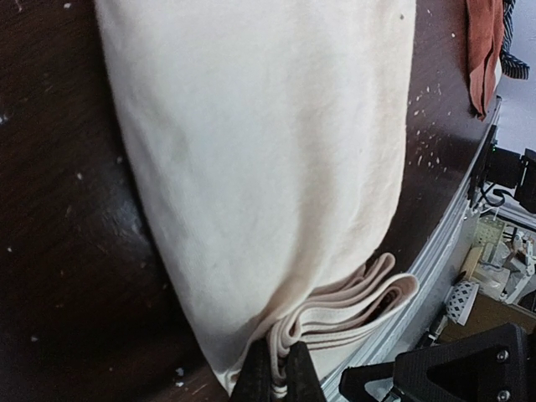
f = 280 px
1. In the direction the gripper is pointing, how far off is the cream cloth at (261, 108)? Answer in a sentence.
Projected onto the approach axis, the distance from the fingertips to the cream cloth at (261, 108) comes to 6mm.
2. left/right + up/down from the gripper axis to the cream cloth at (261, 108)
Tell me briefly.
Shift 5mm to the left and 81mm up.
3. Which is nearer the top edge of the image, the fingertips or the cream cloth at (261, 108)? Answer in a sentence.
The cream cloth at (261, 108) is closer to the top edge than the fingertips.
